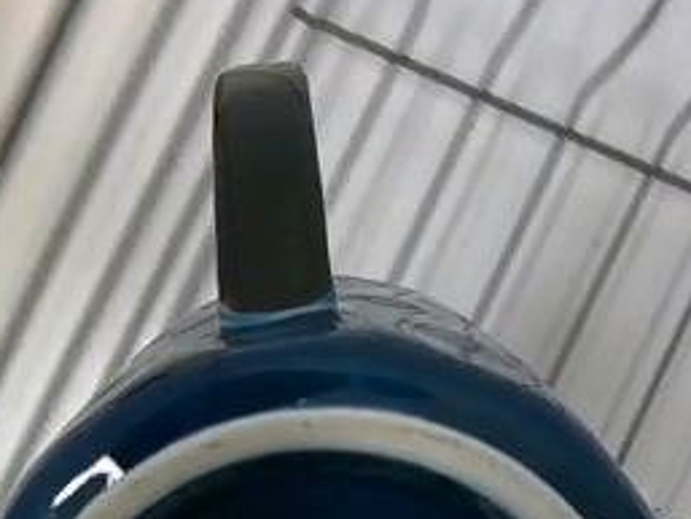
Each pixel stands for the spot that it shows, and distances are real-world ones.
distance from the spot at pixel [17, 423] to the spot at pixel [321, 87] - 16 cm
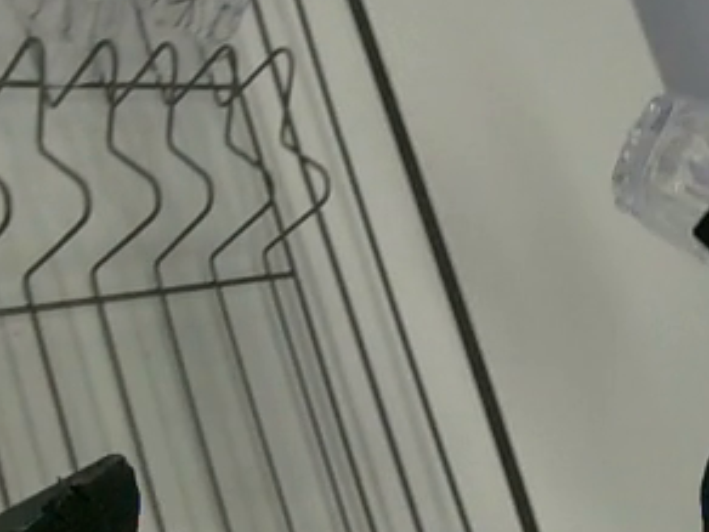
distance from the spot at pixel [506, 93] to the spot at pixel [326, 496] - 33 cm
